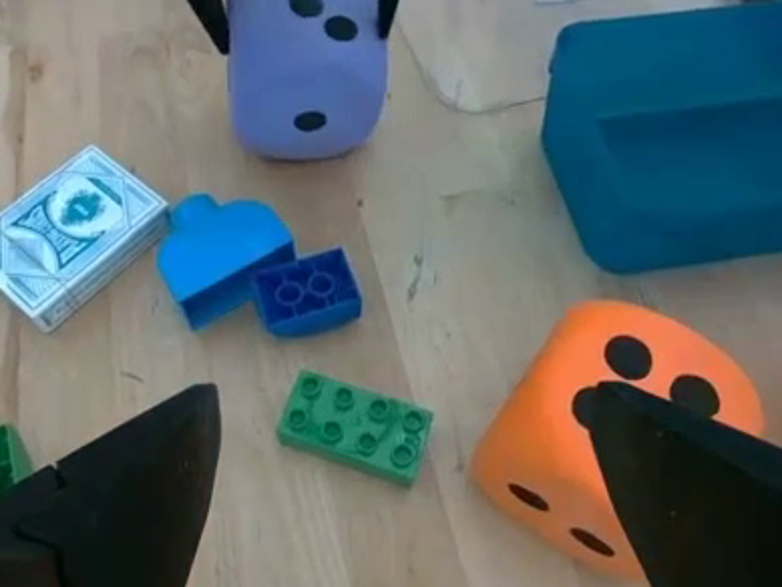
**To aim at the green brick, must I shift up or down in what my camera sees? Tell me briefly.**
Needs to go down.

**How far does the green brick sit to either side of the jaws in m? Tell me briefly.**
Roughly 0.004m left.

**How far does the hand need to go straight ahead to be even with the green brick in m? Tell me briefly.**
Around 0.152m forward.

